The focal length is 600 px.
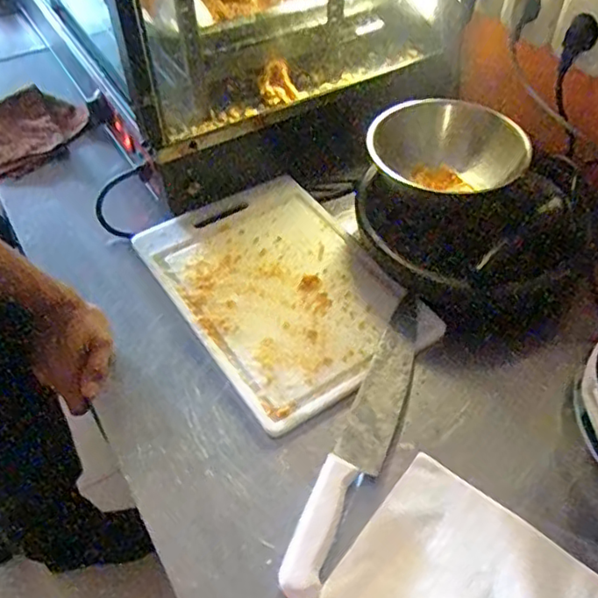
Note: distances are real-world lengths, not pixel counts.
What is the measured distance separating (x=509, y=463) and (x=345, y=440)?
0.165 m

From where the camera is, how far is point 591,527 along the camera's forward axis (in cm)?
54.6

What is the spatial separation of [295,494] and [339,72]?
0.554 m

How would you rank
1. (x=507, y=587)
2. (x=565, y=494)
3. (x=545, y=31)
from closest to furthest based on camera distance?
1. (x=507, y=587)
2. (x=565, y=494)
3. (x=545, y=31)

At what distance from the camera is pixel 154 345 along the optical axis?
2.261ft

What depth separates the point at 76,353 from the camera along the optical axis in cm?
65.7

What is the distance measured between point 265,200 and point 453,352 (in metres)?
0.325

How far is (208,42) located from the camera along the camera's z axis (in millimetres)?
699

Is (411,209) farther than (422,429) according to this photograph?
Yes

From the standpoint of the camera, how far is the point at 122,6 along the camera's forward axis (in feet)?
1.989

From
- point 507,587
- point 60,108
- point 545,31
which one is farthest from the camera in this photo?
point 60,108

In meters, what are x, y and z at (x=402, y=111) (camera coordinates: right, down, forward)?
(0.128, -0.230, 0.739)

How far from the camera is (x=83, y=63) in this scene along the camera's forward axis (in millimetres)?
939

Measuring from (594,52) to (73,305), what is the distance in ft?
2.058

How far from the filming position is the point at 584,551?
1.753 ft

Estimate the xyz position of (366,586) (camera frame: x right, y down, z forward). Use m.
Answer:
(0.058, 0.245, 0.512)

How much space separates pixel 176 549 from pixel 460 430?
30.2 cm

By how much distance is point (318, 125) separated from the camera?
32.23 inches

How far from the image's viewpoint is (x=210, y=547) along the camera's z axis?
1.772ft

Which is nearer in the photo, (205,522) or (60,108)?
(205,522)

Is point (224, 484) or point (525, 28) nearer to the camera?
point (224, 484)

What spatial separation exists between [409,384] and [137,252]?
37.4 cm

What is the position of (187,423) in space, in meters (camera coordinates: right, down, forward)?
(-0.116, 0.130, 0.624)
